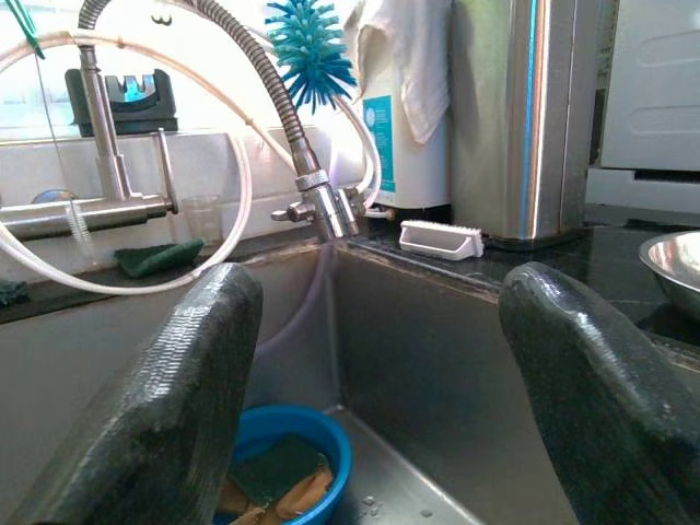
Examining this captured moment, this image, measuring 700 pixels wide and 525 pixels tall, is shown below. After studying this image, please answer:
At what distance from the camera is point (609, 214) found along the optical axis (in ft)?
1.625

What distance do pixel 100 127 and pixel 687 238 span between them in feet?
1.474

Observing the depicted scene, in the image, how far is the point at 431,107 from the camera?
1.410 ft

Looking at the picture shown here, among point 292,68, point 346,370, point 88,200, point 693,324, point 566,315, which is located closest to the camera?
point 566,315

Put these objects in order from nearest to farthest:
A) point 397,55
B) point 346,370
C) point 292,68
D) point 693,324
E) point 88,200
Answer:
point 693,324, point 292,68, point 88,200, point 397,55, point 346,370

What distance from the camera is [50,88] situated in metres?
0.385

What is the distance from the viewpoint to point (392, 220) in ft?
1.649

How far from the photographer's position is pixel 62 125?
0.402m

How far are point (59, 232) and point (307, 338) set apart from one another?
0.266 metres

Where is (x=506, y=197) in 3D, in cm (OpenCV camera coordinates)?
(14.0, -5.6, 39.8)

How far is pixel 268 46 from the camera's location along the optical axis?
0.335 m

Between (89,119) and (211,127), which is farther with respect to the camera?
(211,127)

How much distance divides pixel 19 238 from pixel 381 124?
35.1 centimetres

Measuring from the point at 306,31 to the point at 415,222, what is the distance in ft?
0.639

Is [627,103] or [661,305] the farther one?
[627,103]

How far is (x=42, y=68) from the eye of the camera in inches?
14.59

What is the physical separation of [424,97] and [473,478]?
1.156ft

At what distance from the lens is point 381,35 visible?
41.8cm

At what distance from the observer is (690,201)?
52.5cm

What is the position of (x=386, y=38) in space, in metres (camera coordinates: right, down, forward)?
(0.032, -0.212, 0.419)

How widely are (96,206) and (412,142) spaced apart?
299 millimetres

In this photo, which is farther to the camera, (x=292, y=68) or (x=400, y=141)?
(x=400, y=141)

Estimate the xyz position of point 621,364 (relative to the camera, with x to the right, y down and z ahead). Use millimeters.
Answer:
(39, 15, 63)
